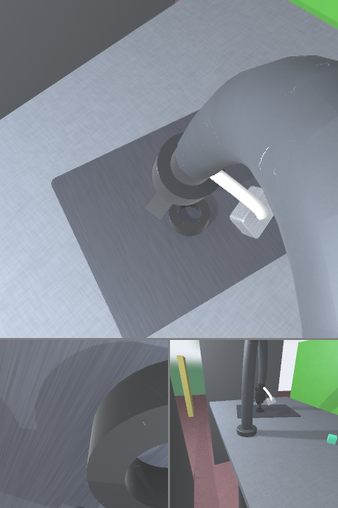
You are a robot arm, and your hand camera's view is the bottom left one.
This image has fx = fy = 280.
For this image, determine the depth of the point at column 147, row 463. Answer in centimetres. 10.5 cm
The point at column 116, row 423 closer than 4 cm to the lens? No
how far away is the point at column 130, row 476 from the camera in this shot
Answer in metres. 0.093 m
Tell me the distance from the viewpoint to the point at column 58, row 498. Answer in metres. 0.126 m
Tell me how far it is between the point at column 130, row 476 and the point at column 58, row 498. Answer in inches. 1.8 in
